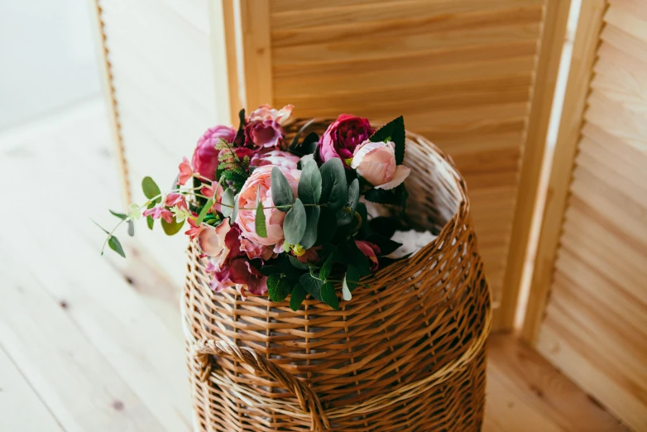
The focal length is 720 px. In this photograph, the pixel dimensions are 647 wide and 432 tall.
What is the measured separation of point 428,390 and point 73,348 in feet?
2.75

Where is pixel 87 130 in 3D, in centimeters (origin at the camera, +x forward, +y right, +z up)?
(211, -69, 25)

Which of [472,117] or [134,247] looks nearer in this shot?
[472,117]

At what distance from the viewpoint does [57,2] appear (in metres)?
2.21

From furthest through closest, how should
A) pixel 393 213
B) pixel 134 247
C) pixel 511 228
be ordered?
1. pixel 134 247
2. pixel 511 228
3. pixel 393 213

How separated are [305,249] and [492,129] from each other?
0.56 m

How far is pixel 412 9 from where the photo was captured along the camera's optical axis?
43.1 inches

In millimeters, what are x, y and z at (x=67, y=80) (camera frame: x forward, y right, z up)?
(2227, -795, 420)

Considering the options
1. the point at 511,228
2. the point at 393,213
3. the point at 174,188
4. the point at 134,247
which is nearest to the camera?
the point at 174,188

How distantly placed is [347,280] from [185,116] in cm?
60

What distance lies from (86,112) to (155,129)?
0.91 metres

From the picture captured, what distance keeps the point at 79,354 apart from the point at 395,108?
0.81 meters

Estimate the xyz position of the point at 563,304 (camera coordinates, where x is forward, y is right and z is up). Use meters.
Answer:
(1.37, 0.46, -0.17)

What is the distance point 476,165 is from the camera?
128cm

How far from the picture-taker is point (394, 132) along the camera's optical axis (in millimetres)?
935

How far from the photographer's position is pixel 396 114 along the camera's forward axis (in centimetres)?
119

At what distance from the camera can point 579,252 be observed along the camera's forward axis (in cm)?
129

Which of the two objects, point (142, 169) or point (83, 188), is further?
point (83, 188)

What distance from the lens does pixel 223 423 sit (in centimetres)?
97

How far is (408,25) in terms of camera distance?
111 cm

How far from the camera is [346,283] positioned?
2.66 ft

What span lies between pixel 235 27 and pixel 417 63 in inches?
11.7

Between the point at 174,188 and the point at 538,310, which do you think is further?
the point at 538,310
